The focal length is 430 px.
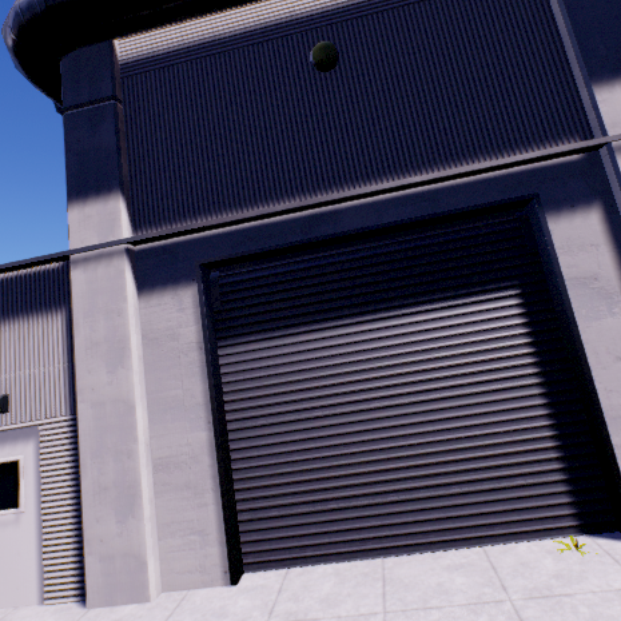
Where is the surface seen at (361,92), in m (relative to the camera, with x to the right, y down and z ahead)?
(0.79, -3.42, 6.35)

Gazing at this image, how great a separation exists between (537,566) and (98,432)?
5855mm

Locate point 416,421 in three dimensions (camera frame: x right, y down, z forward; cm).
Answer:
(147, 151, 617)

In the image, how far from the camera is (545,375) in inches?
235

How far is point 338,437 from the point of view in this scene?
6.31 metres

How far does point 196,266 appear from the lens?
6.47 m

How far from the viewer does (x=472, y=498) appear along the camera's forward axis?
600 centimetres

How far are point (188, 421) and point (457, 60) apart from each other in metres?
6.71

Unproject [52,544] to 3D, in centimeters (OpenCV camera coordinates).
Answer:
(-368, 329, 651)

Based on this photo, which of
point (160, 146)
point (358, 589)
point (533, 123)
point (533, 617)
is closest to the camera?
point (533, 617)

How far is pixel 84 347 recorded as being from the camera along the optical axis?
21.2ft

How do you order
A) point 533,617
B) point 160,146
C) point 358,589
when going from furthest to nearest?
1. point 160,146
2. point 358,589
3. point 533,617

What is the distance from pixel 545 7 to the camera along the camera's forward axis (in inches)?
237

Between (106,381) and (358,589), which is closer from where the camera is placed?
(358,589)

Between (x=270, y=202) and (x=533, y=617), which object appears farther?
(x=270, y=202)

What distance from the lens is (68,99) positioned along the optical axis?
6.87 meters

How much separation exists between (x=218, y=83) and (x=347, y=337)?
15.3 feet

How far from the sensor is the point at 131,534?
613cm

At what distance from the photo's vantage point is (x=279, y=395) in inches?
255

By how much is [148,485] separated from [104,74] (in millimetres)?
6531

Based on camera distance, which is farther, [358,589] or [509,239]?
[509,239]

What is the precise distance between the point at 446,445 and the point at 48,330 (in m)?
6.22

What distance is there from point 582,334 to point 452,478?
102 inches
